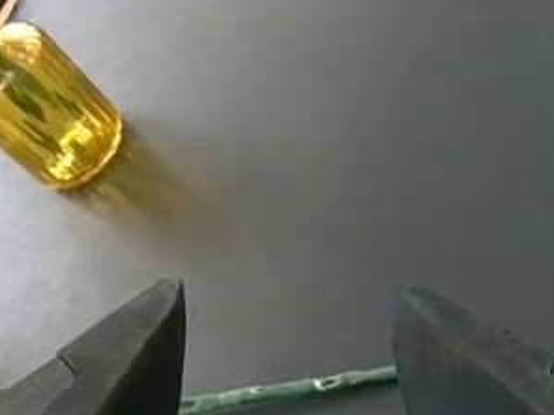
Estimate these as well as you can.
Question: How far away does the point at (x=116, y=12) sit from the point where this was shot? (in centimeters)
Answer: 42.2 centimeters.

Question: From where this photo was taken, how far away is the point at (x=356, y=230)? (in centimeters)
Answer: 25.1 centimeters.

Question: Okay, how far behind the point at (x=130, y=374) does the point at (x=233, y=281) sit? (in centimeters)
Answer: 19.4 centimeters.

